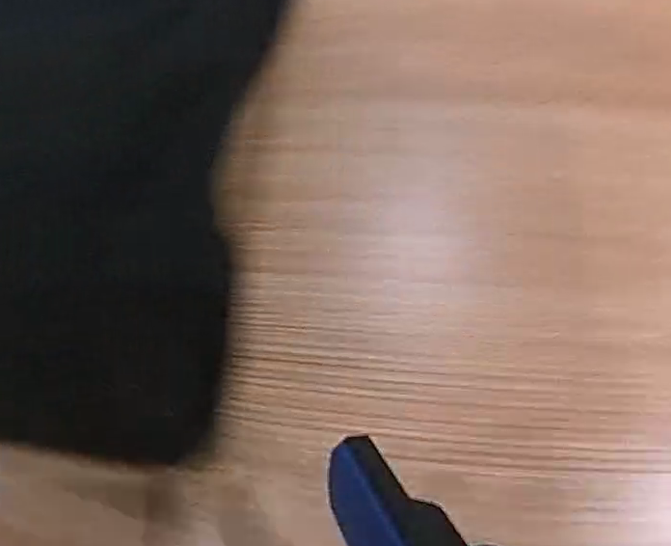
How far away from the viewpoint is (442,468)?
7.27 inches

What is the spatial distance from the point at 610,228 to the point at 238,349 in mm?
153

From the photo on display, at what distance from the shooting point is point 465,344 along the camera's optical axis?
204mm

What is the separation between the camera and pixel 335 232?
22.9 centimetres

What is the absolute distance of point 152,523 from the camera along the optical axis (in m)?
0.183

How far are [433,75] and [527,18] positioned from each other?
0.067m

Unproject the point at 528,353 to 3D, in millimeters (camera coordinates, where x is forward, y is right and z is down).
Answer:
(199, 70, 27)

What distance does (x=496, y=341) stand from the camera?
0.203 meters

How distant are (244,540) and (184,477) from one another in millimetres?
31

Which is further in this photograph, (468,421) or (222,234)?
(222,234)

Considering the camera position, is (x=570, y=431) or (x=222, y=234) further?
(x=222, y=234)

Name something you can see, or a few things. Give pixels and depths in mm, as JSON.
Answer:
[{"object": "table", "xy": [570, 208], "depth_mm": 222}]

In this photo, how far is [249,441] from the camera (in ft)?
0.642

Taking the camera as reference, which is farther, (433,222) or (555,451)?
(433,222)

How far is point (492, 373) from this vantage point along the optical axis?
0.198m

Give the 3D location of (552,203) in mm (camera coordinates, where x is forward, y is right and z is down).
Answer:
(224, 89, -27)

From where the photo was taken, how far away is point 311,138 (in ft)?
0.816

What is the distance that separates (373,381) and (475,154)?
0.337 ft
